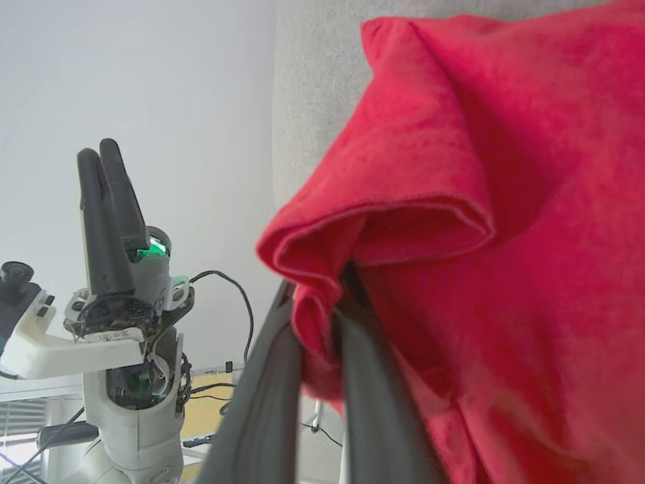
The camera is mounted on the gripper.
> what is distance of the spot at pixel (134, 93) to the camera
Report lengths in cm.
roughly 56.4 centimetres
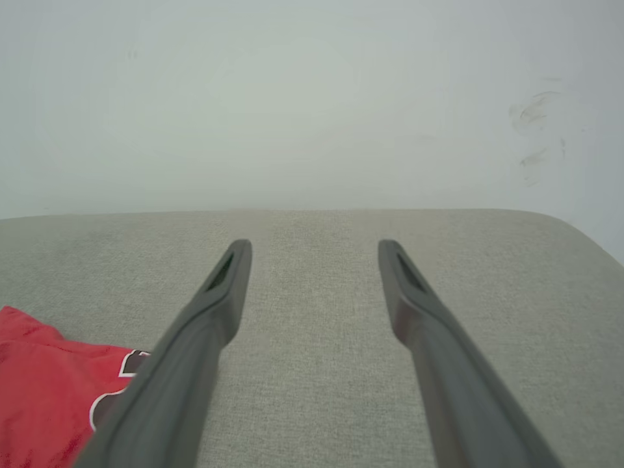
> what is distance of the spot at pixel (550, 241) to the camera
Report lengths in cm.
roughly 40.6 centimetres
